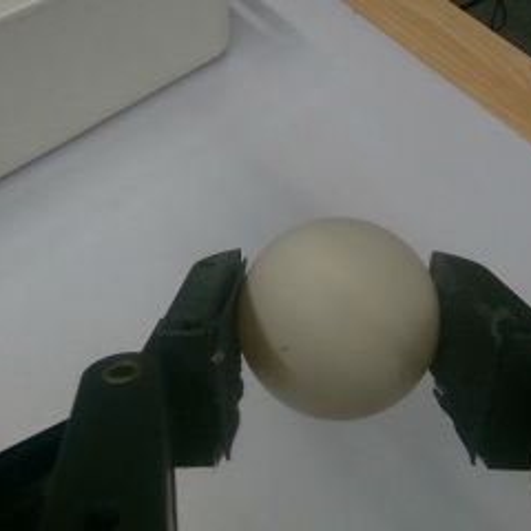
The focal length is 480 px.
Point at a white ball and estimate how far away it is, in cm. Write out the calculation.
Location: (337, 297)
Edges: (338, 220), (338, 419)
Apparent size = 419 - 220 = 199 px
Physical size ~ 3.8 cm
Distance from the camera = focal length * physical size / apparent size = 480 * 3.8 / 199 = 9.2 cm
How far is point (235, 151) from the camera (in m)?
0.311
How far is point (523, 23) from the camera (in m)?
1.345
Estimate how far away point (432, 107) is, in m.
0.337
